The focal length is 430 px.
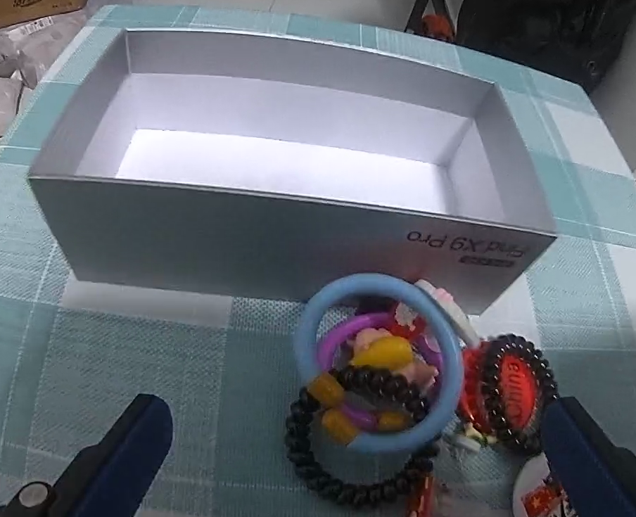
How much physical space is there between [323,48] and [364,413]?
15.3 centimetres

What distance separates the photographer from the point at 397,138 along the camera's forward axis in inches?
8.70

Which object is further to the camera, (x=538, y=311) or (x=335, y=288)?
(x=538, y=311)

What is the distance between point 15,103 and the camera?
746 millimetres

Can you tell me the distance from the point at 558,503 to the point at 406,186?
16.9 cm

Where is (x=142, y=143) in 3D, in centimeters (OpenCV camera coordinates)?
(-9.2, -6.1, 20.9)

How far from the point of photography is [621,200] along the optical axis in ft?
0.846

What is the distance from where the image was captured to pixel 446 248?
0.143 m

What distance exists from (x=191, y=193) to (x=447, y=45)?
30.3cm

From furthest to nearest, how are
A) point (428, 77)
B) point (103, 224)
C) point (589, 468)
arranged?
point (428, 77) → point (103, 224) → point (589, 468)

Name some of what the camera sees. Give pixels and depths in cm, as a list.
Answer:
- open box [284,152]: 22.0 cm

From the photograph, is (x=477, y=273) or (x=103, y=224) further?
(x=477, y=273)

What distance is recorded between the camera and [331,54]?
0.182 m

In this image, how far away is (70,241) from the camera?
14.0 centimetres

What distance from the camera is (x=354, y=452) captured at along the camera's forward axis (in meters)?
0.146

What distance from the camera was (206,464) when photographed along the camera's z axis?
0.135 metres

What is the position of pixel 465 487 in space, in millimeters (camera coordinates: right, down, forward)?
(55, 88, 142)
